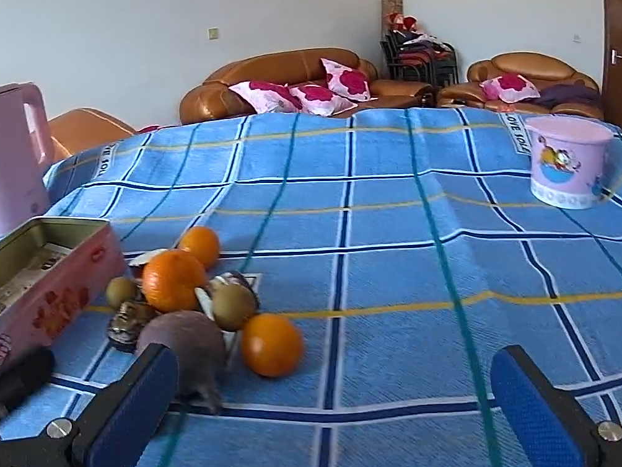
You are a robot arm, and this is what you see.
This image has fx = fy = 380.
Suppose I mirror this picture across its horizontal axis. Would the pink printed bucket near [567, 164] then appear on the left or right? Answer: right
Suppose the arm on whichever side of the frame is closer handles the pink printed bucket near [567, 164]. Is that the left-side arm? Answer: no
